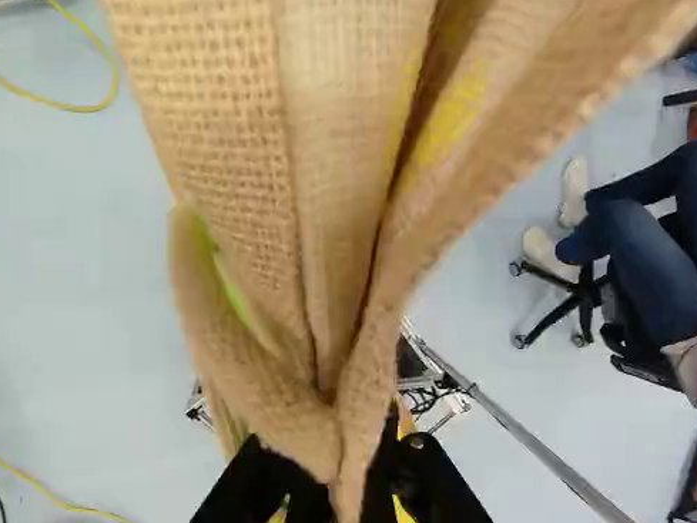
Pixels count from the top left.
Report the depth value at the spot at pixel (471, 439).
156.1 centimeters

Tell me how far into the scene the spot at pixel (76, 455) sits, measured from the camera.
117.7 centimeters

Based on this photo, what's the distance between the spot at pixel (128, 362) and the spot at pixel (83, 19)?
109.3 centimeters

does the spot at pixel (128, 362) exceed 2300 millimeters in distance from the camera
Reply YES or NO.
NO

